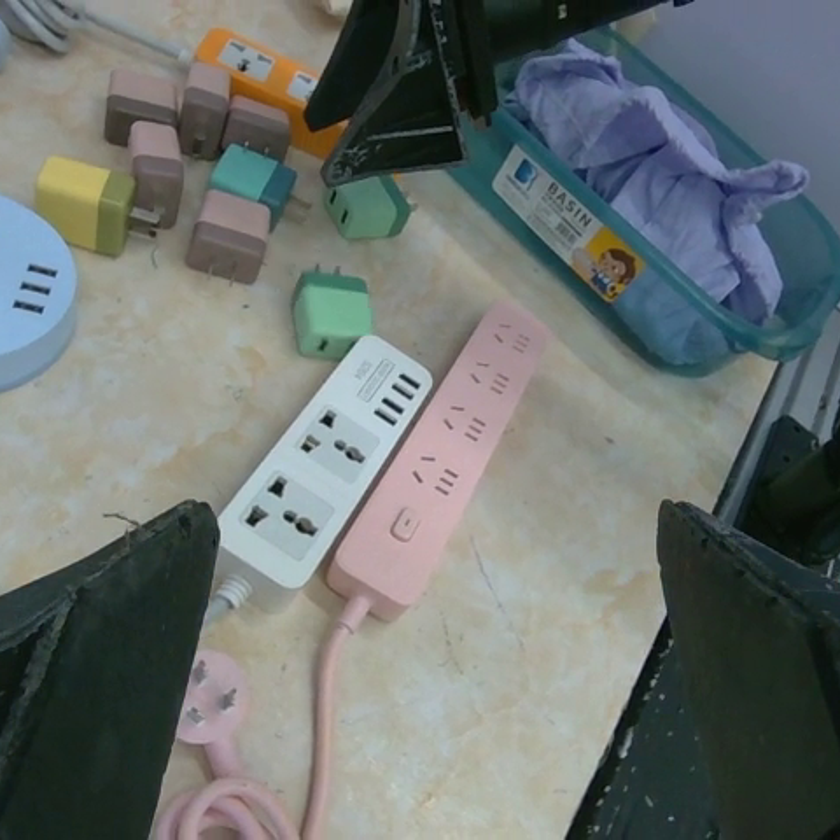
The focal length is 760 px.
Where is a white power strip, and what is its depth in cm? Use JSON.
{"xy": [284, 517], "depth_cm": 35.0}
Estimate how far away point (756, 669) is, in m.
0.102
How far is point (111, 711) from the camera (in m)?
0.100
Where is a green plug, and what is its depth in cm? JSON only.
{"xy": [331, 296], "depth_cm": 43.5}
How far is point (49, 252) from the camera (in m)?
0.370
